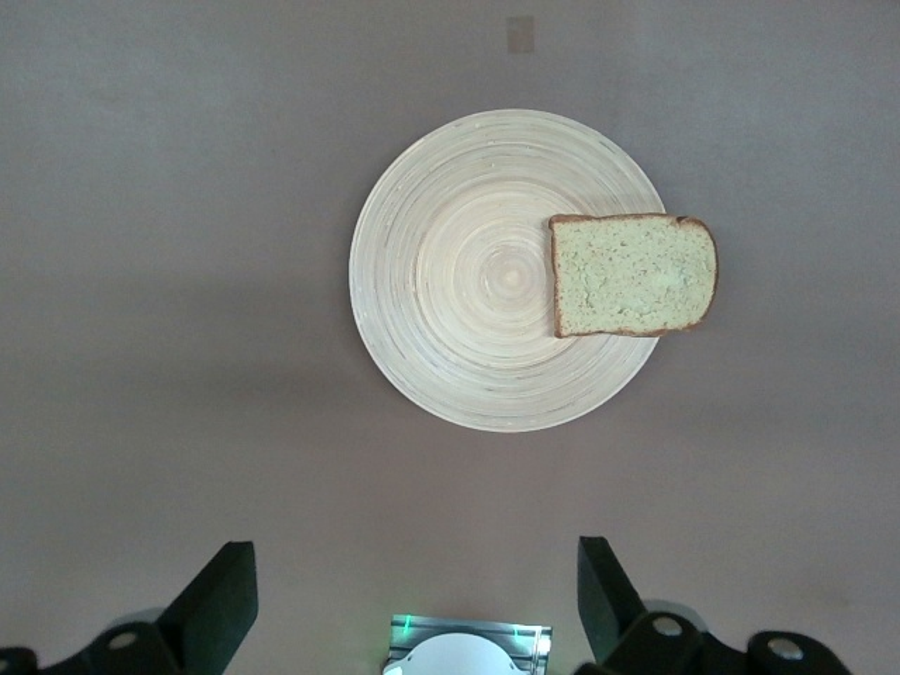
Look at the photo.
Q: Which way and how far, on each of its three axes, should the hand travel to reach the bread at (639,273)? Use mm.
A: right: 176 mm / up: 96 mm / forward: 335 mm
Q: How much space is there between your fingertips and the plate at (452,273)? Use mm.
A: about 396 mm
